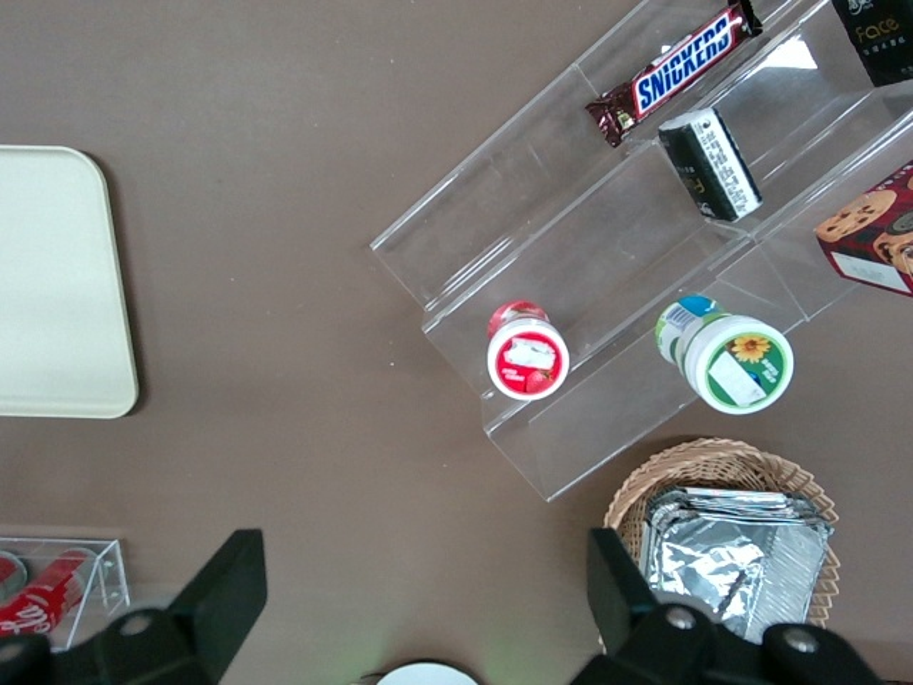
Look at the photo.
(1) Which way should I push the green gum to get it closer to the red-lidded bottle at <527, 357>: right or left, from the camera's view?
Solution: Left
(2) If this shot were displayed mirrored, like a selfie preview, is the red-lidded bottle at <527, 357> on the right or left of the green gum?
Solution: Right
